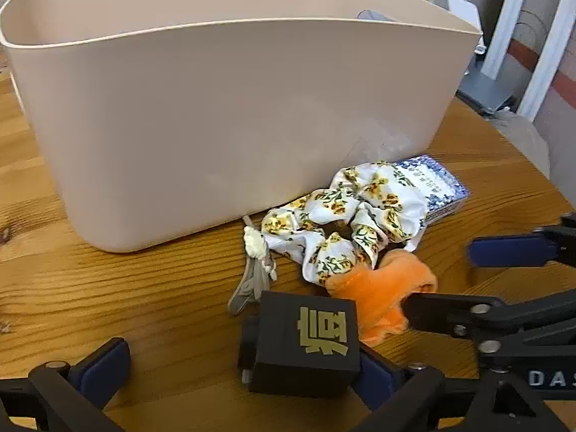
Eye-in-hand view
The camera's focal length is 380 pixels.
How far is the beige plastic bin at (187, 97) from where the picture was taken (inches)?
I'd estimate 5in.
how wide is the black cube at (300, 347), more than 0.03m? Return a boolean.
True
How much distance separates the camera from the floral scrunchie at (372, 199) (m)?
Depth: 0.18m.
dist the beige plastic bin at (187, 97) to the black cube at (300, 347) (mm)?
About 96mm, straight-line.
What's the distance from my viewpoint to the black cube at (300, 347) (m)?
The depth is 0.13m.
